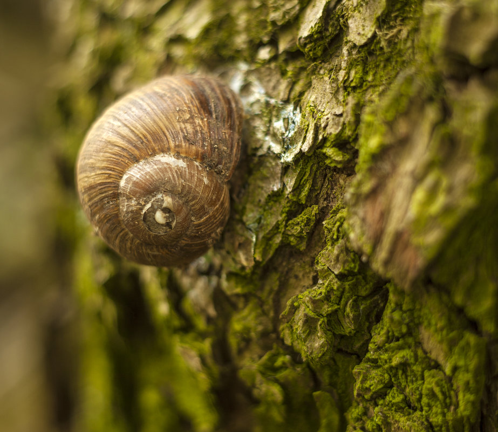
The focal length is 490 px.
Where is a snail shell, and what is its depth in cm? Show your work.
Location: (162, 170)
Edges: (126, 257), (199, 77)
Apparent size = sqrt((199 - 126)**2 + (257 - 77)**2) = 194 px
True size ~ 3.6 cm
Depth = focal length * true size / apparent size = 490 * 3.6 / 194 = 9.1 cm
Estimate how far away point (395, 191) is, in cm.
7.3
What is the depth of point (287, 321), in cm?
9.7
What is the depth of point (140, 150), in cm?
8.9
